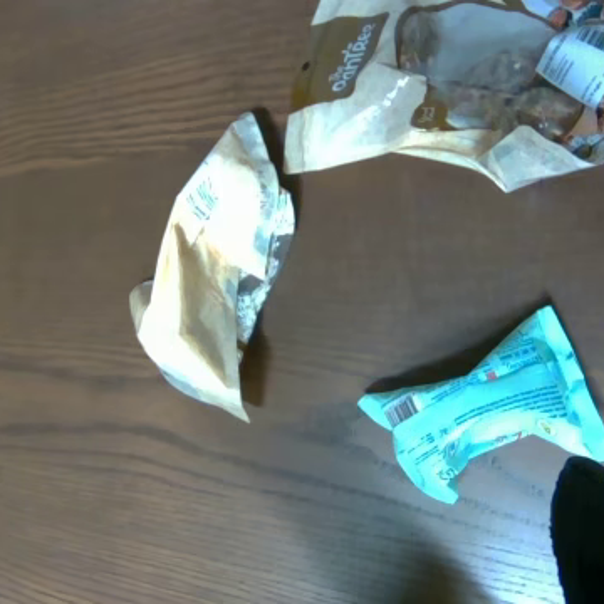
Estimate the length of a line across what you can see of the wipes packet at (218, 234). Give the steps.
Physical size ≈ 20.5 cm
Edges: (181, 389), (248, 113)
Size in the image = √((248 − 181)² + (389 − 113)²) = 284 px
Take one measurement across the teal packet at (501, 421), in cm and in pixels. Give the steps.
Physical size ≈ 11.2 cm
Edges: (404, 470), (584, 380)
Size in the image = √((584 − 404)² + (470 − 380)²) = 201 px
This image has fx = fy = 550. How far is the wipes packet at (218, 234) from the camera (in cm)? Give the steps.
Depth = focal length × physical size / size in the image = 550 × 20.5 / 284 = 39.7 cm
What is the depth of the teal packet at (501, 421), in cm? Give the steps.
Depth = focal length × physical size / size in the image = 550 × 11.2 / 201 = 30.6 cm
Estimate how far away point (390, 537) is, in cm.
36.6
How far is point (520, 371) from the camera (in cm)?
30.3
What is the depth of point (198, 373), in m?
0.38
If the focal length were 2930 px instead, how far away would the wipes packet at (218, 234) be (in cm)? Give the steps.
Depth = focal length × physical size / size in the image = 2930 × 20.5 / 284 = 211.5 cm
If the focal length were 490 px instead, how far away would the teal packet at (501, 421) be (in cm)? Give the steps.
Depth = focal length × physical size / size in the image = 490 × 11.2 / 201 = 27.3 cm
